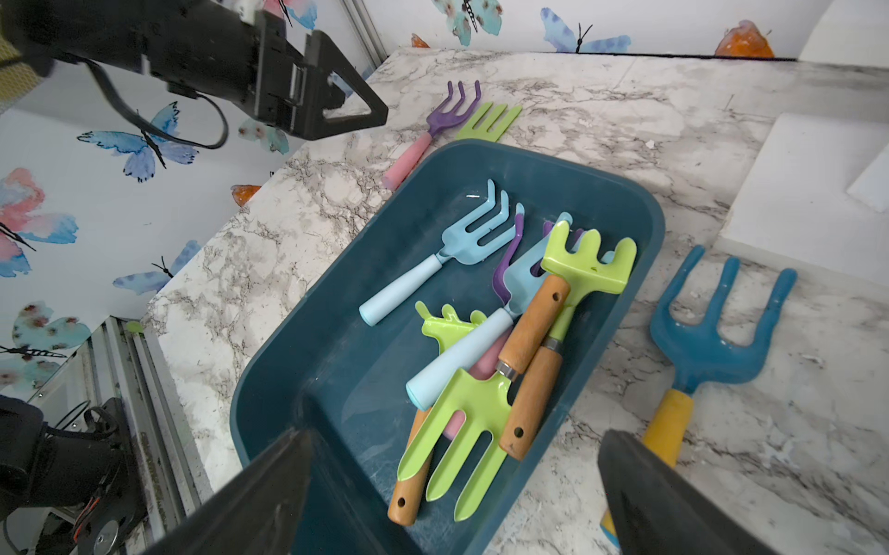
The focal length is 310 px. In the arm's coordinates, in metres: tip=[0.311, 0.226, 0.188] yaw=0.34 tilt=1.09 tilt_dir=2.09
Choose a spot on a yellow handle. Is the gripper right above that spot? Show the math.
Yellow handle: pixel (668, 427)
Where the gripper would land: (507, 476)
Error right in the picture ≈ 0.102 m
Error up in the picture ≈ 0.028 m
Picture right, in the arm's axes = (cos(yaw), sin(yaw)) = (cos(0.34), sin(0.34)) = (0.943, 0.333)
Picture up, in the arm's axes = (-sin(yaw), cos(yaw)) = (-0.333, 0.943)
Move = error right × picture right + error up × picture up = 0.102 × (0.943, 0.333) + 0.028 × (-0.333, 0.943) = (0.087, 0.060) m
New position = tip + move = (0.311, 0.226) + (0.087, 0.060) = (0.398, 0.286) m
Length of the move = √(0.087² + 0.060²) = 0.106 m
Lined up (within 0.02 m)? 0.106 ≥ 0.02, so no
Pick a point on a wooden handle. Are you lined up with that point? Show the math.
Wooden handle: pixel (540, 320)
Where the gripper would land: (507, 476)
Error right in the picture ≈ 0.032 m
Error up in the picture ≈ 0.100 m
Picture right, in the arm's axes = (cos(yaw), sin(yaw)) = (cos(0.34), sin(0.34)) = (0.943, 0.333)
Picture up, in the arm's axes = (-sin(yaw), cos(yaw)) = (-0.333, 0.943)
Move = error right × picture right + error up × picture up = 0.032 × (0.943, 0.333) + 0.100 × (-0.333, 0.943) = (-0.003, 0.105) m
New position = tip + move = (0.311, 0.226) + (-0.003, 0.105) = (0.308, 0.331) m
Length of the move = √((-0.003)² + 0.105²) = 0.105 m
Lined up (within 0.02 m)? 0.105 ≥ 0.02, so no
